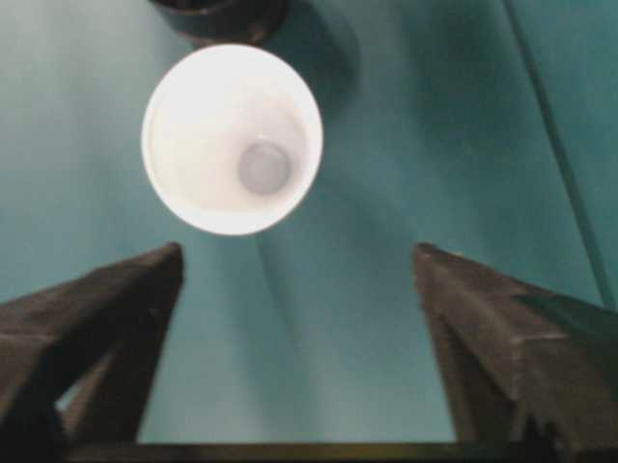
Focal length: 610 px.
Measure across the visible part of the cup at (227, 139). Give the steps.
True size ≈ 8.0 cm
Edge pixels: (141, 139), (323, 139)
Size in the image = 323 − 141 = 182 px
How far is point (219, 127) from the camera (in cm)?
30.7
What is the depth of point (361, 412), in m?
0.321
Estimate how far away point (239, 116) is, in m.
0.308
